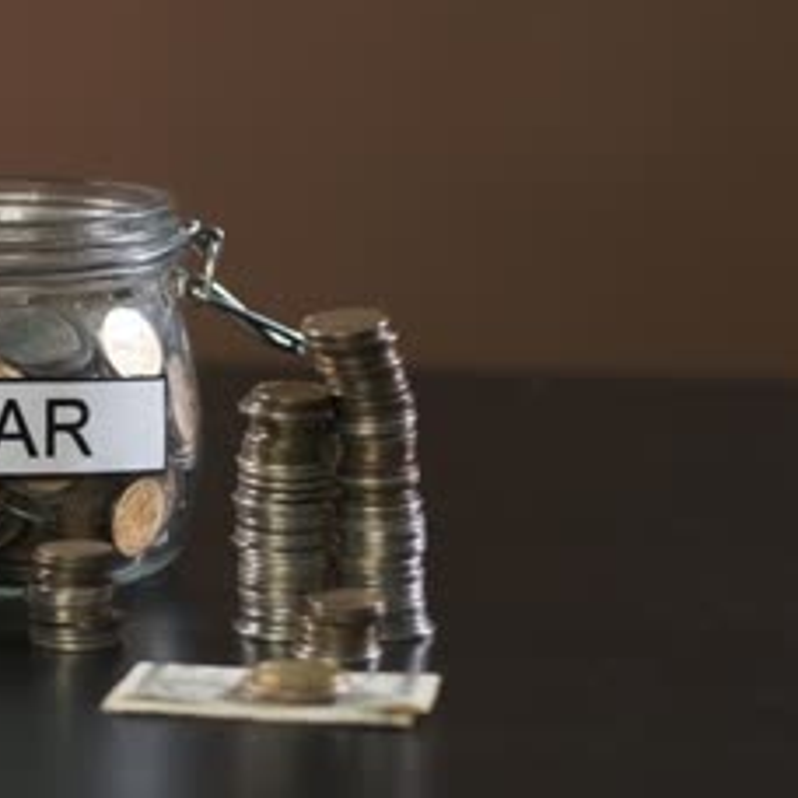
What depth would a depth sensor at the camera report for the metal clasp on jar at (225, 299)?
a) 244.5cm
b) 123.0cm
b)
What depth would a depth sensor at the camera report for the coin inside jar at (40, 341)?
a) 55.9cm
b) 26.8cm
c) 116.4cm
c)
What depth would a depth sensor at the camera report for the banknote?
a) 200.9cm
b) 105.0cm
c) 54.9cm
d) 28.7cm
b)
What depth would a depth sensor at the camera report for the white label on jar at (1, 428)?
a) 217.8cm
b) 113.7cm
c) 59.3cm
b)
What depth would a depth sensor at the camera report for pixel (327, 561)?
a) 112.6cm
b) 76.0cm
a)
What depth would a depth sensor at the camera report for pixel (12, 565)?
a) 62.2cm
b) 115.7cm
b)
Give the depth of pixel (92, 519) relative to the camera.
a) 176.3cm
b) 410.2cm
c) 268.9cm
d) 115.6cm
d)
